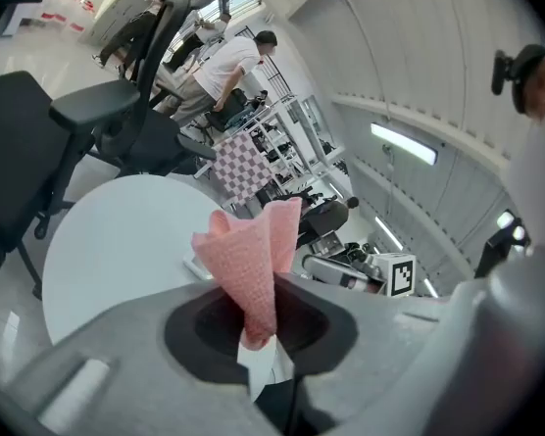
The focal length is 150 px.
Query: Distance of the spot at pixel x=394, y=215 relative to the cloth seen at x=253, y=254?
(A) 478.6 cm
(B) 263.5 cm
(C) 869.1 cm
(D) 1578.3 cm
Result: (A) 478.6 cm
Query: What's the camera's distance to the spot at pixel x=222, y=68?
(A) 83.4 cm
(B) 48.5 cm
(C) 28.2 cm
(D) 143.4 cm
Result: (A) 83.4 cm
Query: Relative to the cloth seen at x=253, y=254, how far back does the spot at pixel x=226, y=128 sit?
(A) 336.0 cm
(B) 481.8 cm
(C) 690.8 cm
(D) 234.4 cm
Result: (D) 234.4 cm
Query: how far apart the spot at pixel x=126, y=127 and the spot at pixel x=222, y=68
(A) 53.0 cm
(B) 106.7 cm
(C) 214.5 cm
(D) 431.4 cm
Result: (B) 106.7 cm
Query: What distance is the spot at pixel x=394, y=215 from the camera at?
(A) 81.1 cm
(B) 350.0 cm
(C) 214.9 cm
(D) 132.0 cm
Result: (B) 350.0 cm
Query: Camera distance of the spot at pixel x=272, y=329?
(A) 15.9 cm
(B) 4.7 cm
(C) 2.5 cm
(D) 8.6 cm
Result: (D) 8.6 cm
Query: depth from camera for the spot at pixel x=154, y=245
(A) 11.4 cm
(B) 6.5 cm
(C) 19.9 cm
(D) 3.7 cm
Result: (C) 19.9 cm
